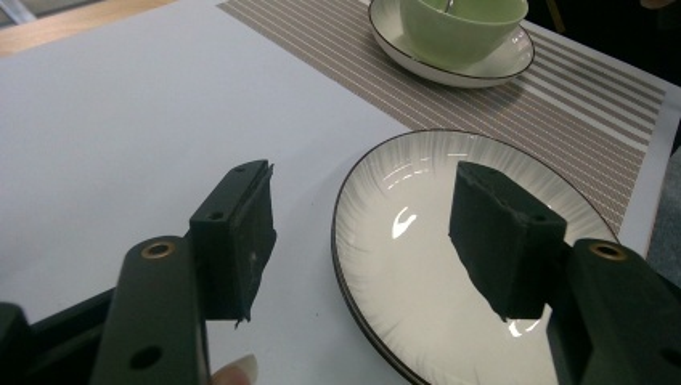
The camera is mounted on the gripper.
In this photo, does pixel x=199, y=36 lie less than 50 centimetres from the point the shot was taken from?
Yes.
depth from camera for the plate at x=418, y=265
In cm, please.
About 22.0 centimetres.
Pixel x=503, y=218 and pixel x=384, y=324: which one is nearer to the camera?
Pixel x=503, y=218.
Can you tell me whether pixel x=90, y=127 or pixel x=196, y=77 is closer to the camera?
Pixel x=90, y=127.
Of pixel x=225, y=345 and pixel x=288, y=153, which sits deeper in the scene?
Pixel x=288, y=153.
Taking depth into account, what's the distance between pixel x=196, y=77 and the plate at x=418, y=265, in cm?
About 25.3 centimetres.
